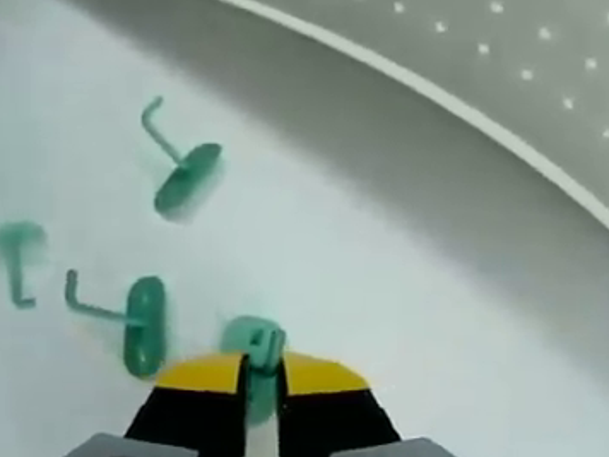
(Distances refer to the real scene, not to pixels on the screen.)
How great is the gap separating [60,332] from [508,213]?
0.753ft

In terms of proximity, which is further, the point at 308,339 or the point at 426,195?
the point at 426,195

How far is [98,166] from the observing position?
183 mm

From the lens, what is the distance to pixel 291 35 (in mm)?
229

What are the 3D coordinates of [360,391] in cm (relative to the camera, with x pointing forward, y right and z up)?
(8.5, 1.5, -4.1)

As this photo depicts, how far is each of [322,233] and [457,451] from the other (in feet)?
0.381

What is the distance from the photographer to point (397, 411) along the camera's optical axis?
0.425 feet

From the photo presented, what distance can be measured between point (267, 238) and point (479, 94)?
0.455 ft

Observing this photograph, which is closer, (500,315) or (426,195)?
(500,315)

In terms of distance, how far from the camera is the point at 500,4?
0.410 feet

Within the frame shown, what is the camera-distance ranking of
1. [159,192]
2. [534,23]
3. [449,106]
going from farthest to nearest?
[449,106]
[159,192]
[534,23]

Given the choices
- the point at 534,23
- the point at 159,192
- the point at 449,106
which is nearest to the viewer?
the point at 534,23

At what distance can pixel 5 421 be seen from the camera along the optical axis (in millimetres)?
116

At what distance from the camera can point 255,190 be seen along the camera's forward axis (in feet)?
0.574

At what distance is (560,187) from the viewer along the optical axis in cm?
17.2

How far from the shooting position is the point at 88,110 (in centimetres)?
20.5

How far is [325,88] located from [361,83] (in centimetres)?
2.3

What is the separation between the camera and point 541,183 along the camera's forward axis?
174 mm

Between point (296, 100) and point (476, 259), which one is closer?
point (476, 259)

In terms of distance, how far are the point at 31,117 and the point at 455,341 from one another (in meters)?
0.305

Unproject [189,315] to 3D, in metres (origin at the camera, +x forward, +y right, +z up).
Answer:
(0.147, -0.048, -0.039)

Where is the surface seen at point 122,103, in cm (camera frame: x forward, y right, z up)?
(20.6, -11.9, 8.1)

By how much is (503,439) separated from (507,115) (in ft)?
0.528
